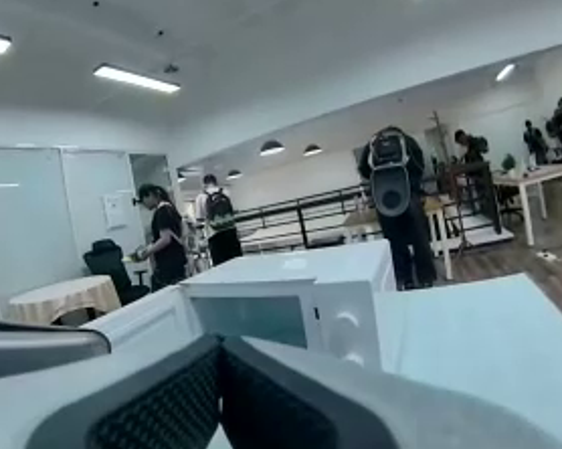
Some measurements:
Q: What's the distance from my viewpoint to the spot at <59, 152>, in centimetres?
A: 293.2 cm
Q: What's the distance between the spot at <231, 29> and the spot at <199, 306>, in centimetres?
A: 407.1 cm
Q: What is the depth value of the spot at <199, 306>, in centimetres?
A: 70.4 cm
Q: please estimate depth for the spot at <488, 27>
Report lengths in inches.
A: 117.3 in
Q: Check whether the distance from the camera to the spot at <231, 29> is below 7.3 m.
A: yes
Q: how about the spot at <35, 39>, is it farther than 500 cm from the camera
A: no
